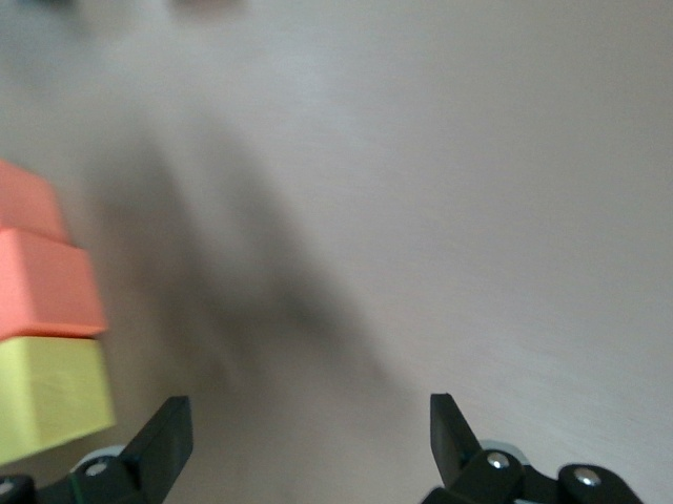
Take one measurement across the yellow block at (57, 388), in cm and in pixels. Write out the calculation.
True size ≈ 5.9 cm
Opposite edges: (57, 338), (57, 444)
Size in the image = 444 - 338 = 106 px
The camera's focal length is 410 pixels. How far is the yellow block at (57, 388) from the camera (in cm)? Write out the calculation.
Distance from the camera = focal length × true size / size in the image = 410 × 5.9 / 106 = 22.8 cm
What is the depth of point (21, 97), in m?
0.332
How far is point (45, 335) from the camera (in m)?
0.240
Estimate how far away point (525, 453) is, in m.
0.222
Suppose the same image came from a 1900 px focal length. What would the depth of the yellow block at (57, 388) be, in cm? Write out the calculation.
Distance from the camera = focal length × true size / size in the image = 1900 × 5.9 / 106 = 105.8 cm
